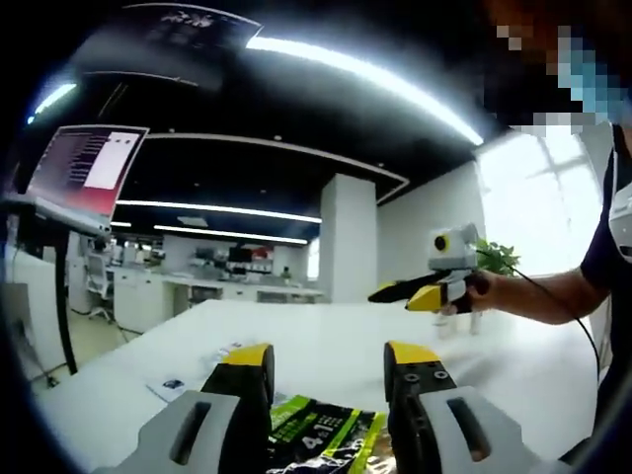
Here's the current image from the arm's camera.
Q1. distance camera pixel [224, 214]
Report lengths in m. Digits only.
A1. 4.727

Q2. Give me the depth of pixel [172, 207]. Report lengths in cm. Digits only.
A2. 412.9

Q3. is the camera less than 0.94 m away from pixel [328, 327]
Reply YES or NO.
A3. YES

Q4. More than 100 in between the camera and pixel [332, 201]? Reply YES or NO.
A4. YES

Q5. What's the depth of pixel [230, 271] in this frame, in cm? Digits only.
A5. 460.7

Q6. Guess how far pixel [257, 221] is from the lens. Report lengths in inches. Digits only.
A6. 195.2

